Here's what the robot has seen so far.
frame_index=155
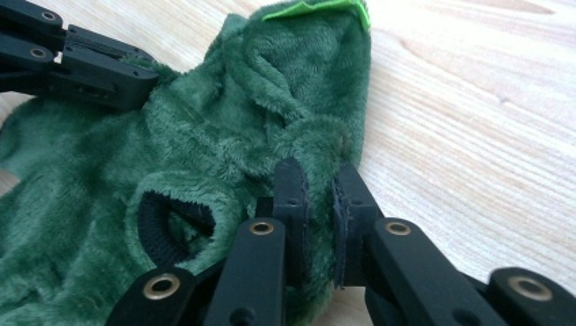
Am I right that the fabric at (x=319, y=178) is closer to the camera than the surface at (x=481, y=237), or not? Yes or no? yes
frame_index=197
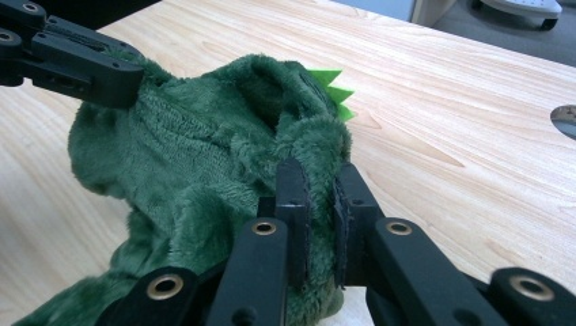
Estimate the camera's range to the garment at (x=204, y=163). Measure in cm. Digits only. 11.9
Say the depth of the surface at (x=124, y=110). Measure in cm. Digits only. 14.1
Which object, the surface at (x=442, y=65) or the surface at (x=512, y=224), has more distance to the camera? surface at (x=442, y=65)
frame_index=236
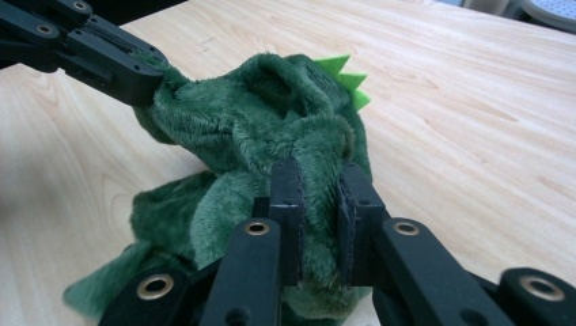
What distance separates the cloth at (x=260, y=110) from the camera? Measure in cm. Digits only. 12.6
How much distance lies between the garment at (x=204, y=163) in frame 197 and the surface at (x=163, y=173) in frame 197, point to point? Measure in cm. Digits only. 2.6
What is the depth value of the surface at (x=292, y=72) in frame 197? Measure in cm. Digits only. 12.7
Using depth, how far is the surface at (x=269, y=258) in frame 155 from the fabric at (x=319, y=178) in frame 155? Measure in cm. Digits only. 3.5
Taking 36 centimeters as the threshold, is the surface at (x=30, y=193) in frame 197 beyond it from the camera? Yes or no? no
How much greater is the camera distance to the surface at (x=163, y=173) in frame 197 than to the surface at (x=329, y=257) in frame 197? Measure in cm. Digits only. 4.6
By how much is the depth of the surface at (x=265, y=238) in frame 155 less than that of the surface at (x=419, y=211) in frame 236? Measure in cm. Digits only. 13.3
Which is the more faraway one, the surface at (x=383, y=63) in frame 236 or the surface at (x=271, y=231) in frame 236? surface at (x=383, y=63) in frame 236
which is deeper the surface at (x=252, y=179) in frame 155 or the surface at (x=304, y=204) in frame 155 surface at (x=252, y=179) in frame 155
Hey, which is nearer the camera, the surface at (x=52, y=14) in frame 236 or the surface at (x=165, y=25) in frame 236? surface at (x=52, y=14) in frame 236
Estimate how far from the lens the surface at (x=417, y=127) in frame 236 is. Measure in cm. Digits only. 25.3
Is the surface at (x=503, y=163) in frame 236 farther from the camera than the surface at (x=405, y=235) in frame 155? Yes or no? yes
